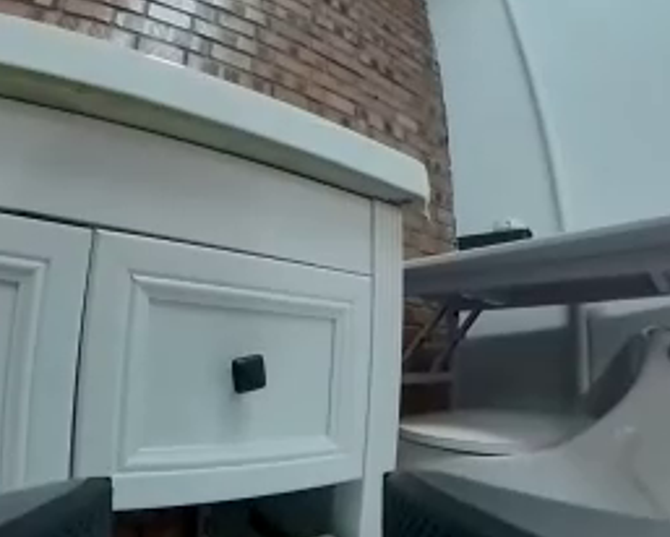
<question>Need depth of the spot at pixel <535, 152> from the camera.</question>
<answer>It's roughly 1138 millimetres from the lens.</answer>
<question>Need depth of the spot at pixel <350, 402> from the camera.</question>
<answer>It's roughly 398 millimetres from the lens.</answer>
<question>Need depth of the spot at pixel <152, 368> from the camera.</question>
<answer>It's roughly 277 millimetres from the lens.</answer>
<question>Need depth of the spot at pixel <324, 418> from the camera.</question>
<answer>It's roughly 379 millimetres from the lens.</answer>
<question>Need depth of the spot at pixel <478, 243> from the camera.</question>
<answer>It's roughly 835 millimetres from the lens.</answer>
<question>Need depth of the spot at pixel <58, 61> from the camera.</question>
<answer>It's roughly 217 millimetres from the lens.</answer>
